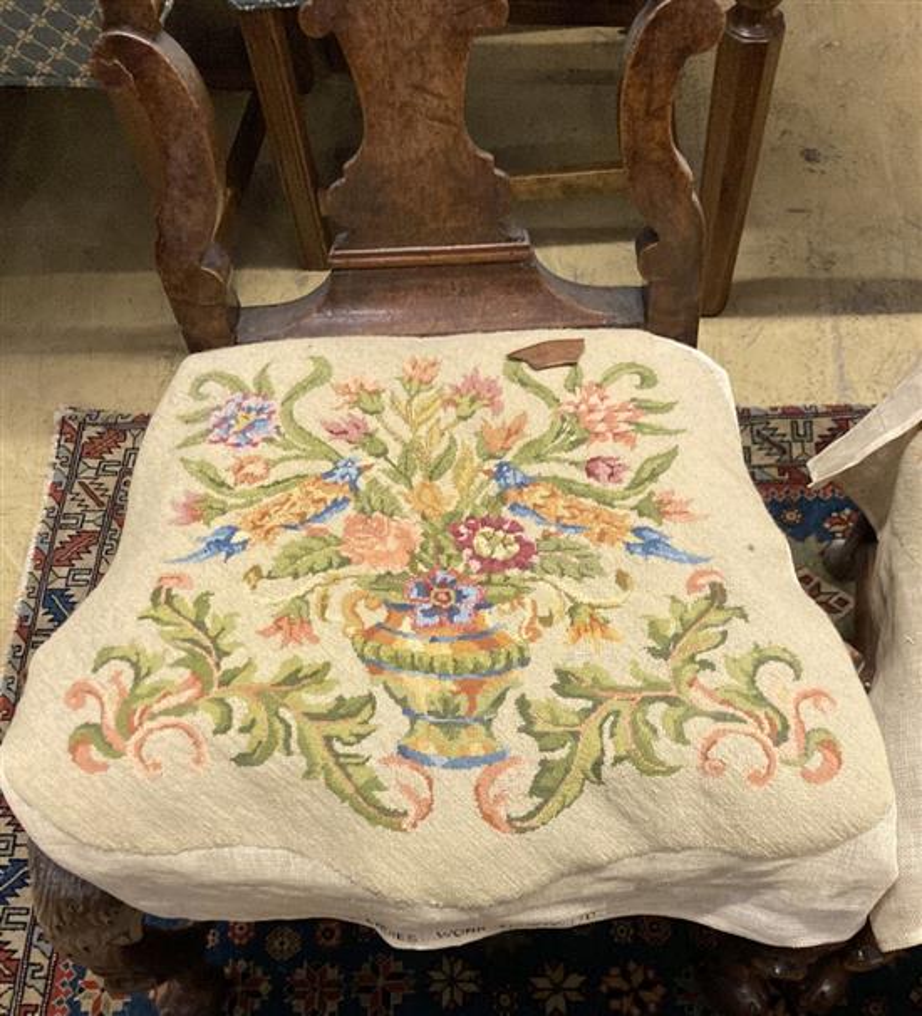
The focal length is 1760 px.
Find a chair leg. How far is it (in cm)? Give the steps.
Pixel: (287, 124)
Edge pixels: (257, 10), (321, 269)
Size in the image = √((321 − 257)² + (269 − 10)²) = 267 px
Real size ≈ 29.0 cm
Depth = focal length × real size ÷ size in the image = 1760 × 29.0 ÷ 267 = 191.2 cm
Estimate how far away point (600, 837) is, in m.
1.17
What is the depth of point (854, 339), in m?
2.05
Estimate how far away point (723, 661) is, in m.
1.20
